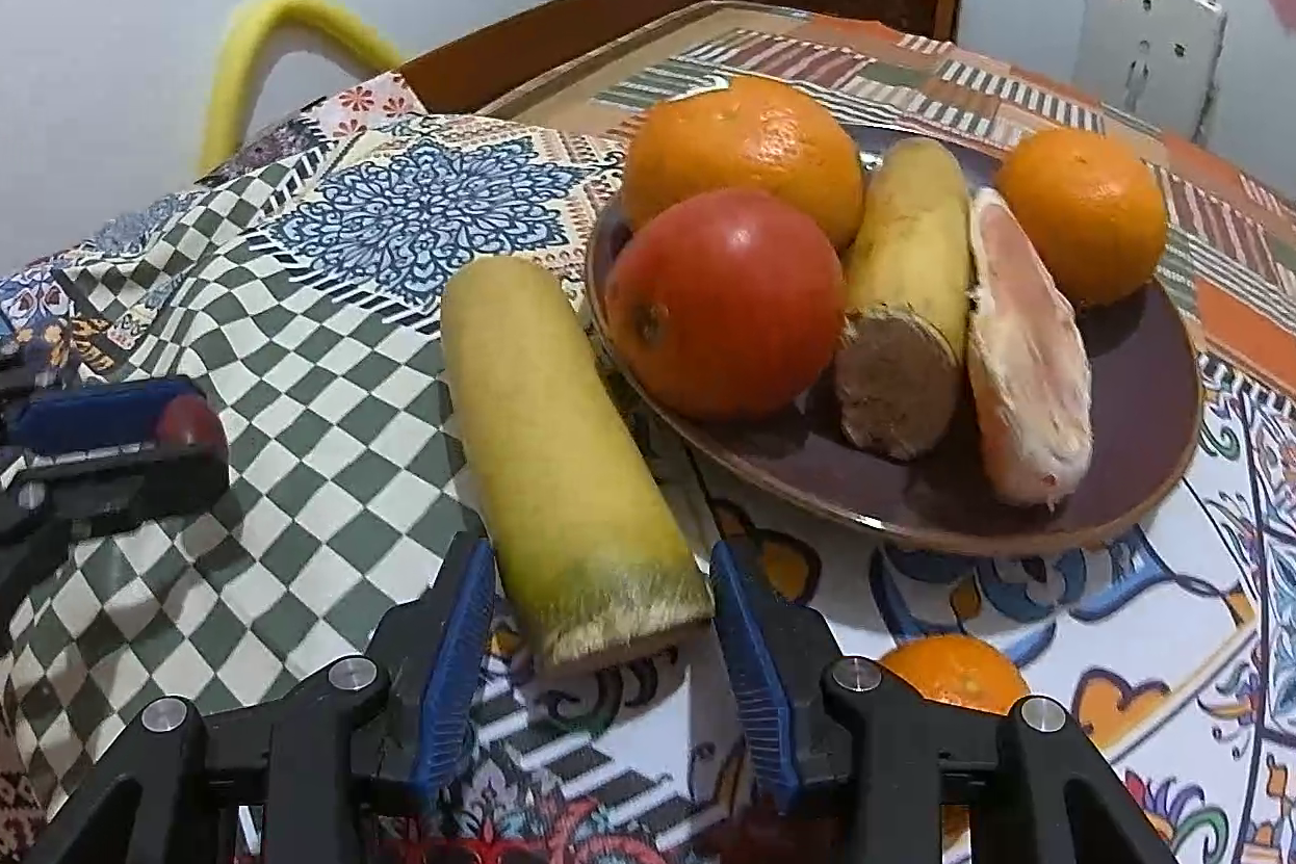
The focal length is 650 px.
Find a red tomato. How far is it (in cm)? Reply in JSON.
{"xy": [724, 296], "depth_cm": 11.3}
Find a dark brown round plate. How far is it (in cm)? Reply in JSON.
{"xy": [937, 503], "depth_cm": 12.0}
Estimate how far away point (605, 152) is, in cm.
28.4
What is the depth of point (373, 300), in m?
0.220
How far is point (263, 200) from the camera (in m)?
0.318
